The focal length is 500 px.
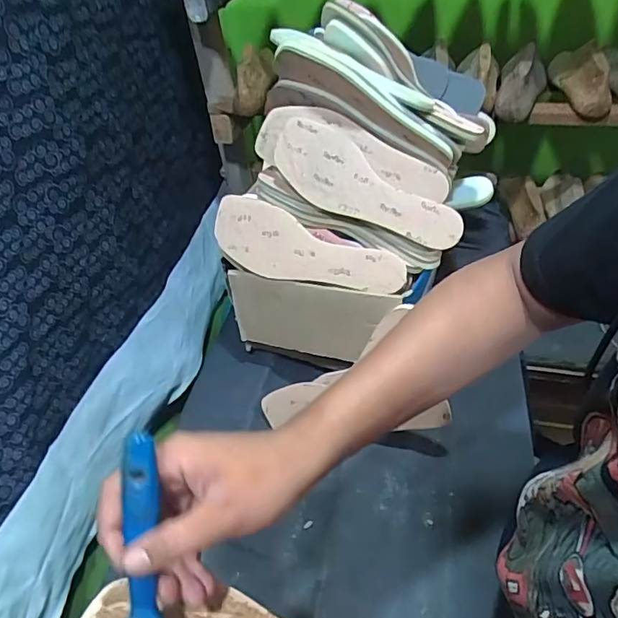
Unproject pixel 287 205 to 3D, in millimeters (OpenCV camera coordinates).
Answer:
(-27, -129, 627)

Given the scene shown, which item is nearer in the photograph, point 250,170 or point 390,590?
point 390,590

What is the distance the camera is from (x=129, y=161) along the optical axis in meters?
0.794

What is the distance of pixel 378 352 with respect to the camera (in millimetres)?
389

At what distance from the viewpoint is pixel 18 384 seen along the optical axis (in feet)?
2.132

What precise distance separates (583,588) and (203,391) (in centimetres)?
53.5

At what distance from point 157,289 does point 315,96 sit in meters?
0.479

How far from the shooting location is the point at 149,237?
89.4 cm

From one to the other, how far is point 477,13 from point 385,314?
2.669ft

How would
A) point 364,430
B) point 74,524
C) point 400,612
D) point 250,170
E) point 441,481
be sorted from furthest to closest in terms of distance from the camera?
point 250,170 > point 74,524 > point 441,481 > point 400,612 > point 364,430

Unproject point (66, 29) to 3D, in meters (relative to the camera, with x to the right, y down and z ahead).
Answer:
(-0.305, -0.353, 0.635)

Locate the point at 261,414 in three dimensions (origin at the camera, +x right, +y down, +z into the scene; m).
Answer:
(-0.066, 0.148, 0.702)

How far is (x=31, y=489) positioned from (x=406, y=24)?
106.7 cm

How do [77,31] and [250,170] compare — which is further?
[250,170]

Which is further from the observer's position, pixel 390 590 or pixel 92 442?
pixel 92 442

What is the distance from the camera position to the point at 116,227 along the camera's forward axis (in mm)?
792

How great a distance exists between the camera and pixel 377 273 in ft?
1.965

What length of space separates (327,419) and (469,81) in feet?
2.100

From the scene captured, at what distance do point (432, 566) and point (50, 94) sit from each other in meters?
0.716

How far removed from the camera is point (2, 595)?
0.655m

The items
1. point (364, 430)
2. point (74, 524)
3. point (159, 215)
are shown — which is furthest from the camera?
point (159, 215)

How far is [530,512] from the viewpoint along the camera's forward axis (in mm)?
389

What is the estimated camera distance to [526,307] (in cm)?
40.6
